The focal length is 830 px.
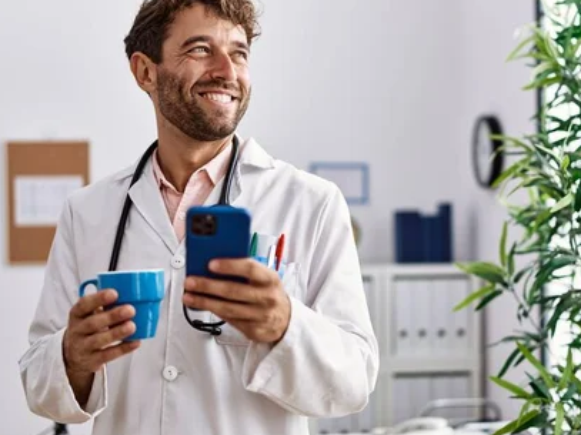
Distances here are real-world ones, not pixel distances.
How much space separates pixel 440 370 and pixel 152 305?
2665 mm

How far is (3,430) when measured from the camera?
3.90 m

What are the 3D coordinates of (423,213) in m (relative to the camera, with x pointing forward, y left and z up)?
(4.16, -0.67, 0.02)

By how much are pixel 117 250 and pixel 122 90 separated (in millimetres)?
2687

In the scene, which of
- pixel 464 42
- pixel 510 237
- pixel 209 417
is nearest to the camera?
pixel 209 417

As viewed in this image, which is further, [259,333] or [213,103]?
[213,103]

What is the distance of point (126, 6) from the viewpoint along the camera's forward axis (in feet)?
13.2

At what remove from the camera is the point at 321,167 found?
13.3 ft

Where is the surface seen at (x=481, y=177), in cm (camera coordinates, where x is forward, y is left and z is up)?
(369, -86, 18)

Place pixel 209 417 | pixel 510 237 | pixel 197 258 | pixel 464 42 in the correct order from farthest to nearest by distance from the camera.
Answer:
pixel 464 42 > pixel 510 237 > pixel 209 417 > pixel 197 258

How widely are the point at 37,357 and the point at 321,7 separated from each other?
10.0 ft

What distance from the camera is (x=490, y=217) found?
372 centimetres

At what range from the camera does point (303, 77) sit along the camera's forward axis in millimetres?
4097

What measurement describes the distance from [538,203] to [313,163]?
6.67 feet

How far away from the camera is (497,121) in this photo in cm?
358

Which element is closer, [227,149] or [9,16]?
[227,149]

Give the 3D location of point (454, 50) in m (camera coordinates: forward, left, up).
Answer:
(4.14, -0.82, 0.84)

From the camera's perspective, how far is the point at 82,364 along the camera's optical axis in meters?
1.26

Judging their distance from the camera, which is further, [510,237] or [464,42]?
[464,42]

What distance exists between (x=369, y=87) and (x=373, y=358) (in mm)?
2886

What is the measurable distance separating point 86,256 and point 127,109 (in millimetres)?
2598

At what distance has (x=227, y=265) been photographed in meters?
1.10

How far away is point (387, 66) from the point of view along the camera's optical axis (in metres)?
4.14
